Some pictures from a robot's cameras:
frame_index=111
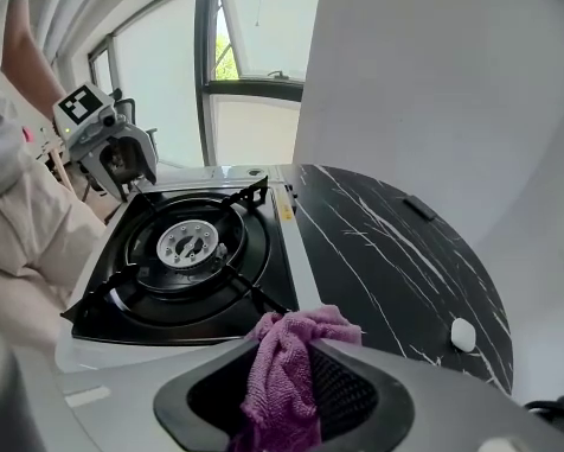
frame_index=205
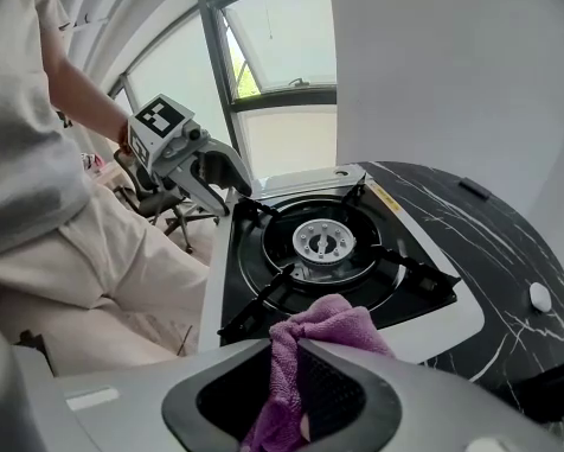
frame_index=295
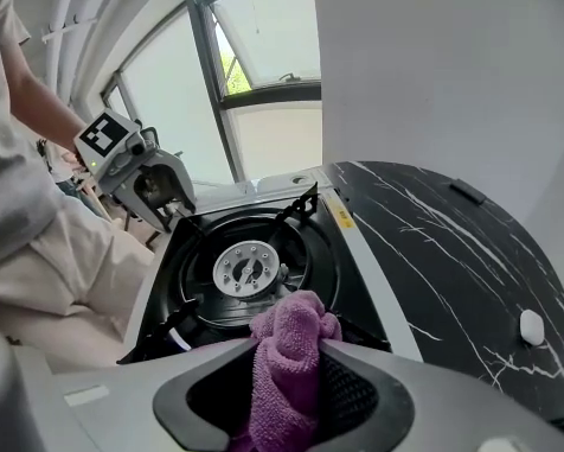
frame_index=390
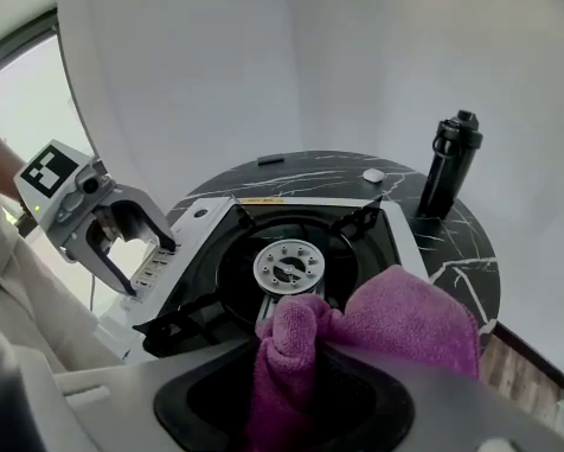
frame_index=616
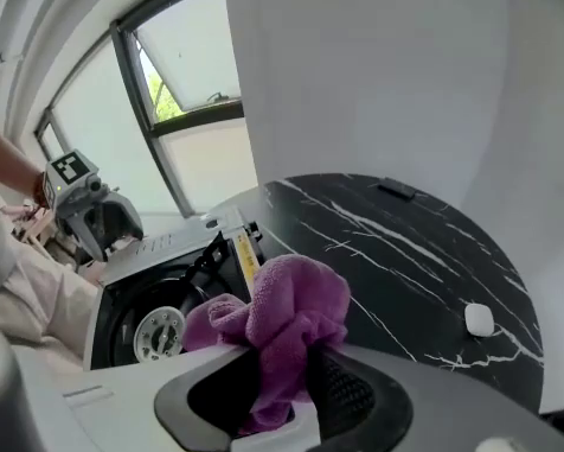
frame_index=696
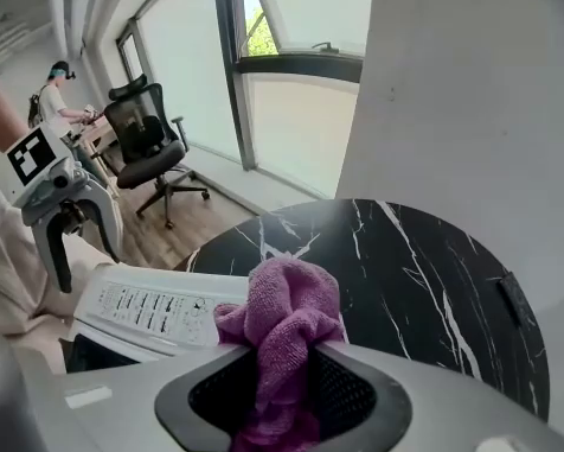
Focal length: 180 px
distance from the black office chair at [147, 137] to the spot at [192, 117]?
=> ~60.5 centimeters
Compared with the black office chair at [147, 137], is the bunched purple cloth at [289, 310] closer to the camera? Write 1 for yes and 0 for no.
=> 1
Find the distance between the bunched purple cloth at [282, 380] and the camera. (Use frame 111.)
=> ~7.7 centimeters
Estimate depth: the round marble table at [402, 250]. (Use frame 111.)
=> ~32.9 centimeters
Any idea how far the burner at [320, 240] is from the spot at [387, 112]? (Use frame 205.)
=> ~76.7 centimeters
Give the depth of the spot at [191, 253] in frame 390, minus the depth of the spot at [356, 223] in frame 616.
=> -17.4 centimeters
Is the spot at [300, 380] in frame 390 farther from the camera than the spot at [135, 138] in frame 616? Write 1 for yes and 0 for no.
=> 0
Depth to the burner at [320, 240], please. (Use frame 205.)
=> ~20.9 centimeters
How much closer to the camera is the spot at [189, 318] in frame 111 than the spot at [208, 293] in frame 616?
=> 5.3 centimeters
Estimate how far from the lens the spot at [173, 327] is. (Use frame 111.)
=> ~11.7 centimeters
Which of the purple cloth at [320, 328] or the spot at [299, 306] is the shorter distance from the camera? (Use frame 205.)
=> the purple cloth at [320, 328]
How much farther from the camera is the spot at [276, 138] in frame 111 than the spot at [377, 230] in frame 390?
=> 102.8 centimeters
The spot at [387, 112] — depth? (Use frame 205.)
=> ~63.6 centimeters
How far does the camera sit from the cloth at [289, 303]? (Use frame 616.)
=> ~9.3 centimeters
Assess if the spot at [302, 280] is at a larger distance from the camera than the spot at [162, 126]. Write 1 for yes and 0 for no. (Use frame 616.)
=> 0
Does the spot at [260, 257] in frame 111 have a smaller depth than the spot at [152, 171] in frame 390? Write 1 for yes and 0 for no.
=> 1
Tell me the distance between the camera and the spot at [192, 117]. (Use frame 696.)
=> ~162.5 centimeters
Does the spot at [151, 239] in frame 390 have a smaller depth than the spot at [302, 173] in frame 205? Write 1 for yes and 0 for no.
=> 1
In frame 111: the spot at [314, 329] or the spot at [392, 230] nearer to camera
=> the spot at [314, 329]
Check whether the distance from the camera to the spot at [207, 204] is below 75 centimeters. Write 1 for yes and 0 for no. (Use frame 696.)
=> 0
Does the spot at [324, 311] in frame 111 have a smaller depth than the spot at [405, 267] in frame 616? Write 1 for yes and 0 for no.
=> 1
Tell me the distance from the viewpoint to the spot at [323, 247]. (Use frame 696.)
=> ~27.0 centimeters
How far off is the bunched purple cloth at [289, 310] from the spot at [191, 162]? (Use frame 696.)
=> ~201.4 centimeters
